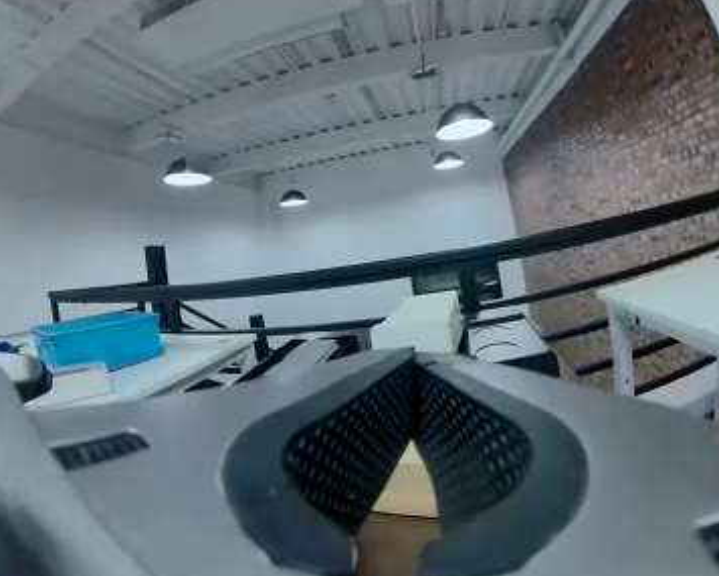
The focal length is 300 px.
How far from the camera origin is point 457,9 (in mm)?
1925

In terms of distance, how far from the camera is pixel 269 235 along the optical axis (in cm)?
605.3

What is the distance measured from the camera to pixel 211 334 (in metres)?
1.408

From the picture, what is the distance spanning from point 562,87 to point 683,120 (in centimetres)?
181.7

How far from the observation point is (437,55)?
2417mm

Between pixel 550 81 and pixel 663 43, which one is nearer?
pixel 663 43

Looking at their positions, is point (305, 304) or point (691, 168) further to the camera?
point (305, 304)

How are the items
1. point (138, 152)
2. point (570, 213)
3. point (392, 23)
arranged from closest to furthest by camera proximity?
point (392, 23) < point (570, 213) < point (138, 152)

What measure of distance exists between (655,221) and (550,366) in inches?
41.72

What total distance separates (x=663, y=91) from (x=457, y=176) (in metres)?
4.050

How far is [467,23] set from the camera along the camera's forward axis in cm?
212.7

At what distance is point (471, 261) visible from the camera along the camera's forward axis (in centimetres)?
109.6

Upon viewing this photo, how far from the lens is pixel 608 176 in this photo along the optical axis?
6.995 feet

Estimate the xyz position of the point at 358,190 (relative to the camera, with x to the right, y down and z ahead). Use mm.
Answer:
(-50, -1773, 5474)

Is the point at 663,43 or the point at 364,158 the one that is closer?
the point at 663,43

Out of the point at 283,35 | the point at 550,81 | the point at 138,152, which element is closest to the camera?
the point at 283,35

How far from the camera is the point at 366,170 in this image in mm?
5388

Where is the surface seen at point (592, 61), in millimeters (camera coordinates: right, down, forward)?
(2044, -1899, 1684)

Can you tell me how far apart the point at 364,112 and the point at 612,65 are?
11.566 ft

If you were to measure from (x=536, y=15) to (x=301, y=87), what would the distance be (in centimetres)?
270.5

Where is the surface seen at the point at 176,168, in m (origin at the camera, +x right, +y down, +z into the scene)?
(-2.313, -1.327, 3.389)

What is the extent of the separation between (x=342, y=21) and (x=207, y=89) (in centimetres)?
222.4

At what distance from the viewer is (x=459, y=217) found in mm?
5168
